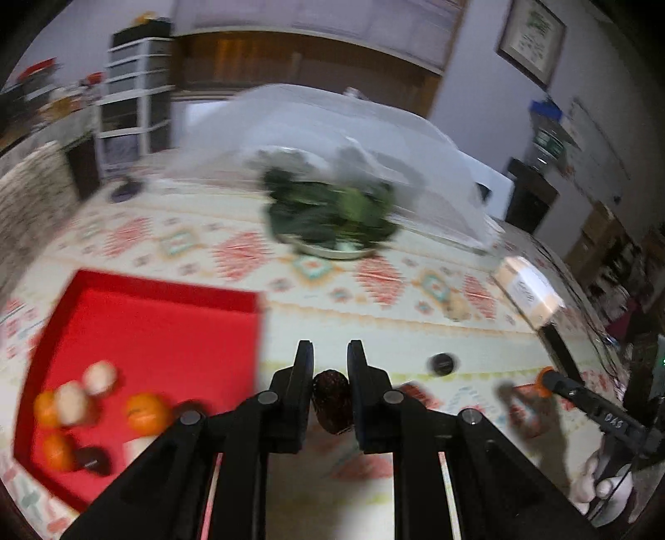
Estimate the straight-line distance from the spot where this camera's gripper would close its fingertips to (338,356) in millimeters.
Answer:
120

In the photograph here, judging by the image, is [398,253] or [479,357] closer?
[479,357]

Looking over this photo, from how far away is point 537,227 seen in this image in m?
1.306

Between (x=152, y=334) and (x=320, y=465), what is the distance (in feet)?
0.635

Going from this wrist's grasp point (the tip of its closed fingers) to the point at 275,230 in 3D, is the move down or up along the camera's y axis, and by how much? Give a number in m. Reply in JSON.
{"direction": "up", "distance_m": 0.102}

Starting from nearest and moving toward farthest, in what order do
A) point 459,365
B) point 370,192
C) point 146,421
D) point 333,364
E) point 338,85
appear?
point 146,421, point 333,364, point 459,365, point 370,192, point 338,85

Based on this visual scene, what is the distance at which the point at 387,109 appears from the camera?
43.4cm

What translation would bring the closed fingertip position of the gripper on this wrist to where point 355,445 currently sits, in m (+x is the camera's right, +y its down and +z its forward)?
(0.021, 0.104, 0.054)

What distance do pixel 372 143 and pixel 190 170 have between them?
36.7cm

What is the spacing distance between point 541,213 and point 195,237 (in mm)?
1878

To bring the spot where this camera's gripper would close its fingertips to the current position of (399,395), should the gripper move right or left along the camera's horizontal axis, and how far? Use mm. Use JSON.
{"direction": "right", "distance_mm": 23}

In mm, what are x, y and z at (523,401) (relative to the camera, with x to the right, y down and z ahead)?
(258, 160, 242)

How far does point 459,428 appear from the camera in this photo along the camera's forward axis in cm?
6.1

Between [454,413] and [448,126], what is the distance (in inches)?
59.32

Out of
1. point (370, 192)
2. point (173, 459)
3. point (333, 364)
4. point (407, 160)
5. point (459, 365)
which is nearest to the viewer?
point (173, 459)

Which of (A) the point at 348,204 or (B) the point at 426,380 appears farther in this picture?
(A) the point at 348,204

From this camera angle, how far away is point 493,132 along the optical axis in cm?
114.6

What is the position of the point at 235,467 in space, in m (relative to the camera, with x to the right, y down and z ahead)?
(-0.023, 0.045, 0.047)

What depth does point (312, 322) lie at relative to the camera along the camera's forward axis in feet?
0.873

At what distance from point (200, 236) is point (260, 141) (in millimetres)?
258

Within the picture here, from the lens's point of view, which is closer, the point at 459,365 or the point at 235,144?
the point at 459,365

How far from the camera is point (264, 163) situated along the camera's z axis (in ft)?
1.472

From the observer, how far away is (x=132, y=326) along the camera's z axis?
19.8cm

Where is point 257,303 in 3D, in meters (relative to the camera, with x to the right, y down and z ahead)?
(-0.069, 0.020, 0.234)

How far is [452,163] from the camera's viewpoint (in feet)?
1.425

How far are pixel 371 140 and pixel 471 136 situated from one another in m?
1.199

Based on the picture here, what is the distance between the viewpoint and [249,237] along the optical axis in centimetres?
33.7
